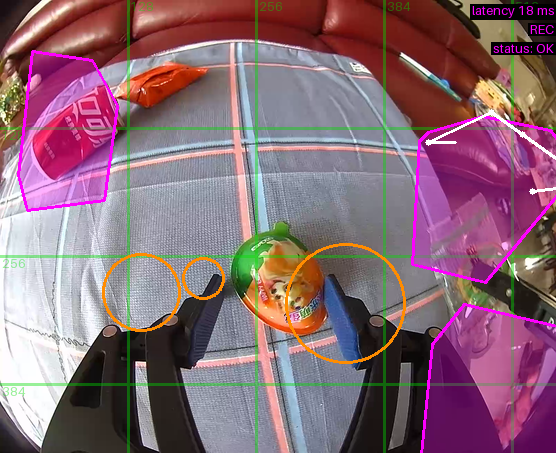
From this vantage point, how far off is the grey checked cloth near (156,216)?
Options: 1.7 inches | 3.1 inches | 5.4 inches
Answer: 5.4 inches
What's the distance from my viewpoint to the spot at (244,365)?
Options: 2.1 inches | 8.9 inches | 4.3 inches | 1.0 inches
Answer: 4.3 inches
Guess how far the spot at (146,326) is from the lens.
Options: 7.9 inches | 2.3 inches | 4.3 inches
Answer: 4.3 inches
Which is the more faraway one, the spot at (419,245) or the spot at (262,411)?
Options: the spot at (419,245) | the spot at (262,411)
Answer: the spot at (419,245)
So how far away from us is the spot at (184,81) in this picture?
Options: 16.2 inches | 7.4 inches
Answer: 7.4 inches
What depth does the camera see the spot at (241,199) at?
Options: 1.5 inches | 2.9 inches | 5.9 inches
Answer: 5.9 inches
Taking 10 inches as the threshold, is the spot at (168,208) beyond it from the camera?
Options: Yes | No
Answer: No
